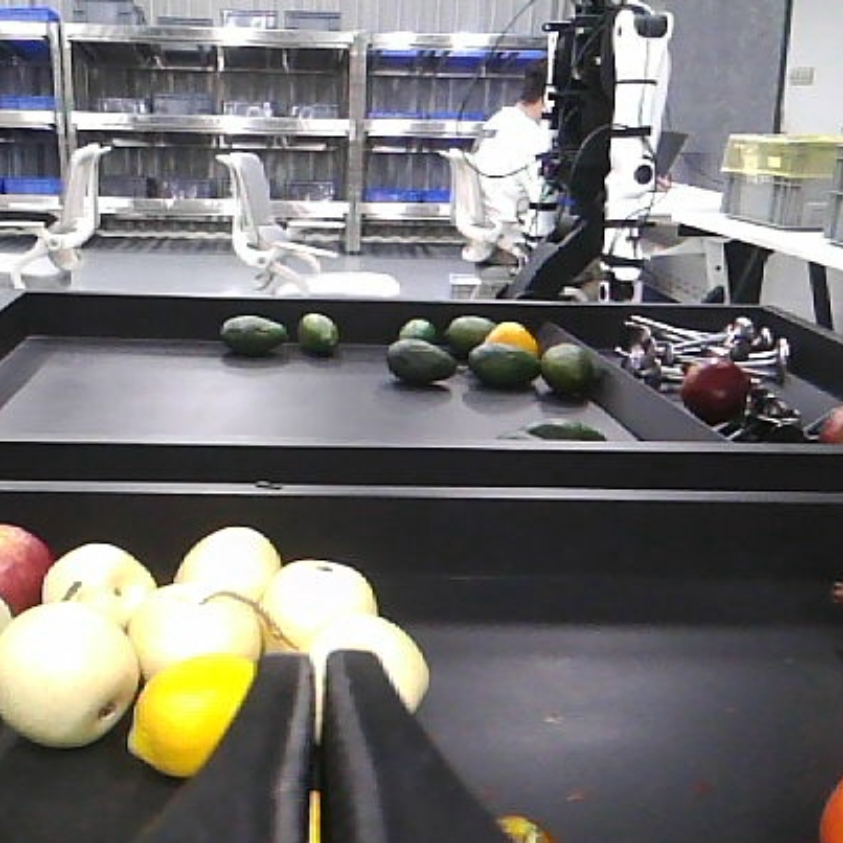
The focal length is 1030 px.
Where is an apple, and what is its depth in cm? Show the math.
Position in the image: (61, 670)
Edge pixels: (14, 730), (108, 620)
Span in pixels = √((108 − 14)² + (730 − 620)²) = 145 px
Physical span ≈ 7.9 cm
Distance from the camera = focal length × physical span ÷ span in pixels = 1030 × 7.9 ÷ 145 = 56.1 cm
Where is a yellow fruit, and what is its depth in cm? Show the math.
Position in the image: (187, 705)
Edge pixels: (153, 767), (214, 655)
Span in pixels = √((214 − 153)² + (767 − 655)²) = 128 px
Physical span ≈ 6.8 cm
Distance from the camera = focal length × physical span ÷ span in pixels = 1030 × 6.8 ÷ 128 = 54.7 cm
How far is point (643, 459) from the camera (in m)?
0.924
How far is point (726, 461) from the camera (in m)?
0.926
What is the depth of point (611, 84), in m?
2.291
